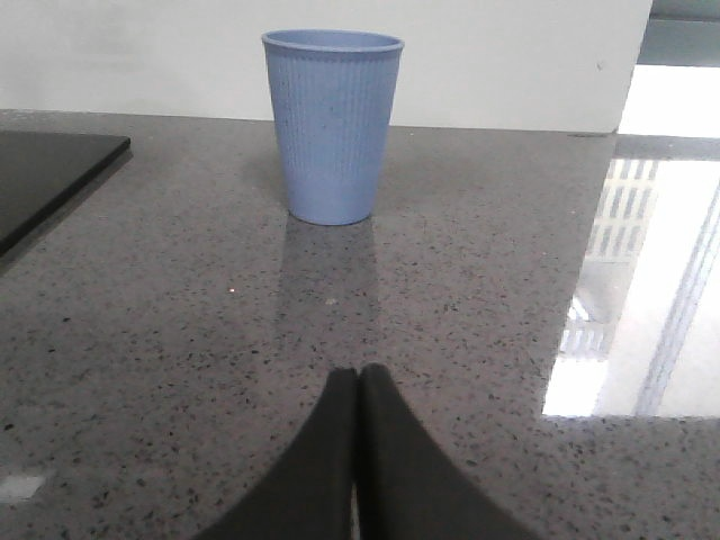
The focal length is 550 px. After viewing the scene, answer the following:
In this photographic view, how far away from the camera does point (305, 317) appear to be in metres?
0.261

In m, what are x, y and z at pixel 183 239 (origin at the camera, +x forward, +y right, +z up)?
(0.326, -0.101, 0.010)

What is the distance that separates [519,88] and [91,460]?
1.712 feet

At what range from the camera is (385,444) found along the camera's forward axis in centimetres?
7.8

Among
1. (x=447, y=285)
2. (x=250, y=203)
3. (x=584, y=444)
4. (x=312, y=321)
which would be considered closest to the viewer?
(x=584, y=444)

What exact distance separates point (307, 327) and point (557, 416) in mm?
111

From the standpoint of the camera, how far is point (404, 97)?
57.3 centimetres

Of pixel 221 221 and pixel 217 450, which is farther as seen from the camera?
pixel 221 221

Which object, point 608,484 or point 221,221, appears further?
point 221,221

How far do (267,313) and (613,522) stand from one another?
16.1 centimetres

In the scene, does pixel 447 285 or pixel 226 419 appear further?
pixel 447 285

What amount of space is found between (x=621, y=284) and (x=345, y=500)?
287mm

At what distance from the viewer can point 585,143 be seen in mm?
548

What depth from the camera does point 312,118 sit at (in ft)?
1.017

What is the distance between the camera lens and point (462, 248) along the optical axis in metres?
0.336

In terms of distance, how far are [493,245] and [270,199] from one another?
155 mm

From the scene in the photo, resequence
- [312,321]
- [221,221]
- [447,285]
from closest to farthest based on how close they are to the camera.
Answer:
1. [312,321]
2. [447,285]
3. [221,221]

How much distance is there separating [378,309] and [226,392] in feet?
0.285

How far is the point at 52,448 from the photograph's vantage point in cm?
18.6

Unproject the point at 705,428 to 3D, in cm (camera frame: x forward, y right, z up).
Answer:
(21.4, 13.4, -6.6)

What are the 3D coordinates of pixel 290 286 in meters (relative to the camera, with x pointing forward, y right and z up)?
(0.285, -0.034, -0.015)

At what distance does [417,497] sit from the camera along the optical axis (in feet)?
0.211

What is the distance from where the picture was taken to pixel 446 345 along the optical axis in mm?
247
